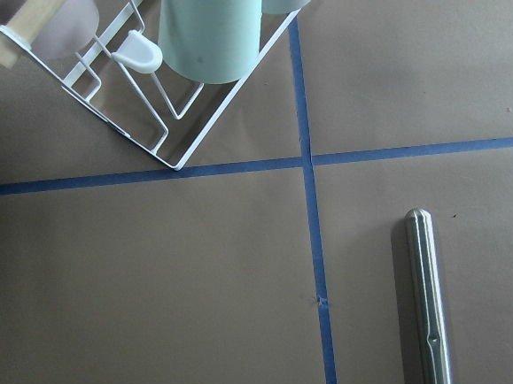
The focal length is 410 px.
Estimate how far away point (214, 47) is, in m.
0.278
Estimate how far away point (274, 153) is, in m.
0.394
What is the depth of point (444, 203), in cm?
39.9
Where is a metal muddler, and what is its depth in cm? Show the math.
Location: (436, 358)
Edge pixels: (418, 318), (444, 315)
Apparent size = √((444 - 418)² + (318 - 315)²) = 26 px
Real size ≈ 2.2 cm
Distance from the camera = focal length × real size / apparent size = 410 × 2.2 / 26 = 34.7 cm
